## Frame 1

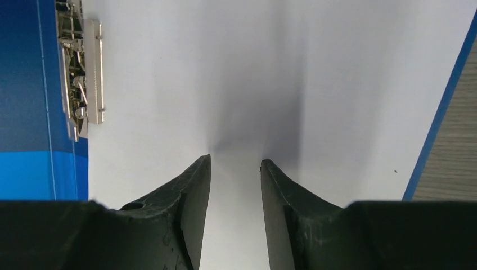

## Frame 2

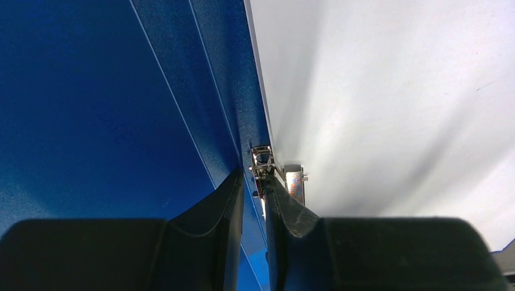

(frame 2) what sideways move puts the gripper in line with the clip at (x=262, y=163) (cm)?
right by 0.4 cm
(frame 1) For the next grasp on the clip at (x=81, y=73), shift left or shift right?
left
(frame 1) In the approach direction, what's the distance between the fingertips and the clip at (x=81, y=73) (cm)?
5.2 cm
